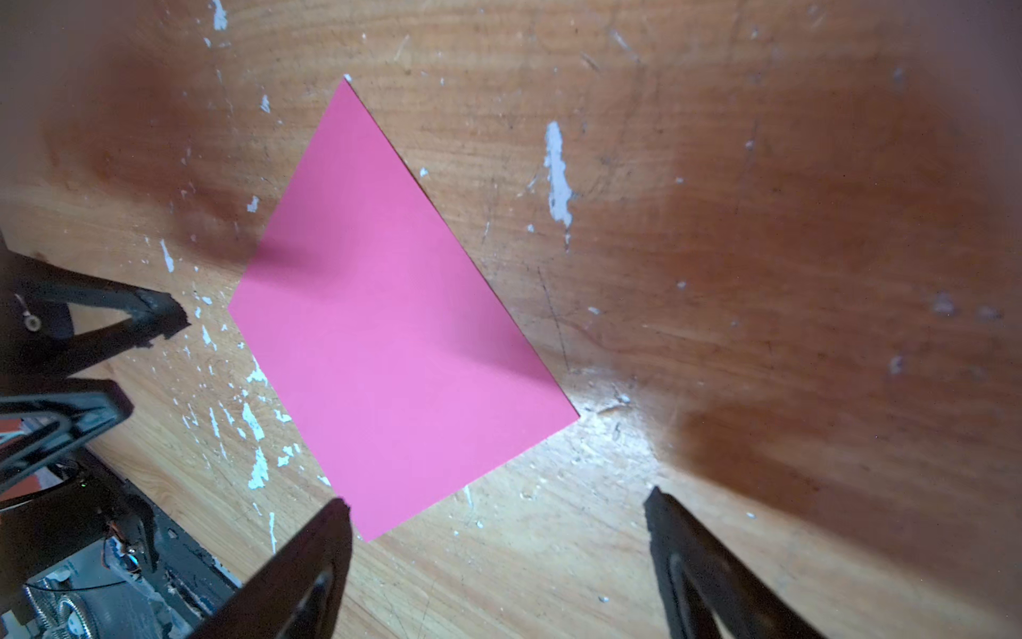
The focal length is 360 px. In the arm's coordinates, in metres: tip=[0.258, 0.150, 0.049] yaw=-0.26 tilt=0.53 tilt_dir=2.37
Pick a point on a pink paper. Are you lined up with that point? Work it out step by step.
Pink paper: pixel (413, 382)
Where the gripper would land: (550, 446)
Offset right in the image ≈ -0.062 m
Offset up in the image ≈ 0.010 m
Image right, in the arm's axes = (cos(yaw), sin(yaw)) = (cos(-0.26), sin(-0.26)) = (0.966, -0.257)
Image up, in the arm's axes = (-sin(yaw), cos(yaw)) = (0.257, 0.966)
Move = offset right * image right + offset up * image up = -0.062 * (0.966, -0.257) + 0.010 * (0.257, 0.966) = (-0.057, 0.026) m
New position = tip + move = (0.258, 0.150) + (-0.057, 0.026) = (0.201, 0.176) m
Length of the move = sqrt((-0.057)^2 + 0.026^2) = 0.063 m
Lined up (within 0.02 m)? 0.063 >= 0.02, so no
